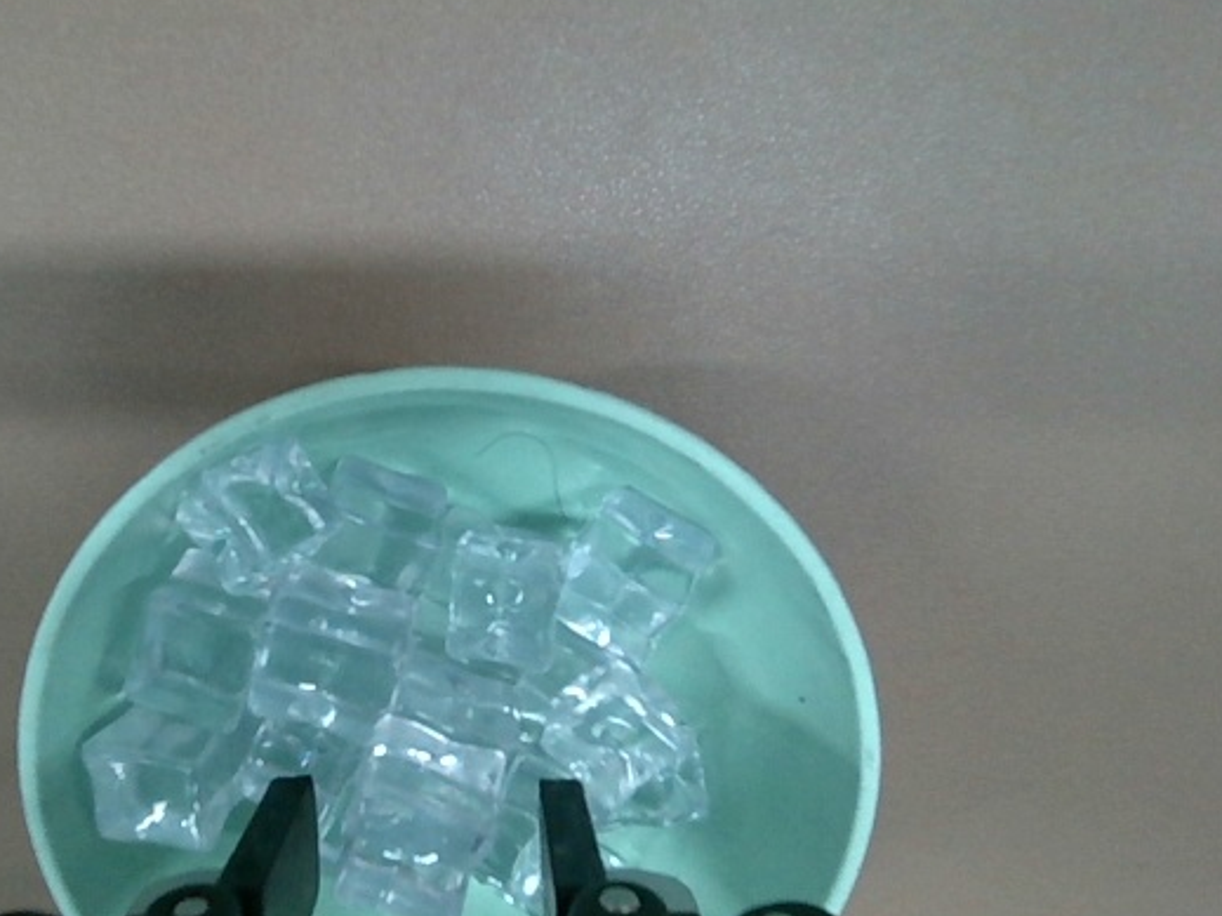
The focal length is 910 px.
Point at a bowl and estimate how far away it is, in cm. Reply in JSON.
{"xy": [764, 665], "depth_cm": 16.5}
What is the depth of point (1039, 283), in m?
0.175
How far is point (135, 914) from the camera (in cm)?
12.2
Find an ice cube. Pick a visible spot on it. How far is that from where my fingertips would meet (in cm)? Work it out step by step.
Where the fingertips would meet: pixel (423, 825), depth ≈ 16.4 cm
Ice cube: pixel (636, 561), depth ≈ 17.1 cm
Forward = object depth − fingertip depth = 17.1 − 16.4 = 0.7 cm
Right of the fingertips ≈ 4.0 cm
Down from the fingertips ≈ -4.7 cm
Total distance = √(forward² + right² + down²) = √(0.7² + 4.0² + (-4.7)²) = 6.2 cm
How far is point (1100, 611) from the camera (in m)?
0.193
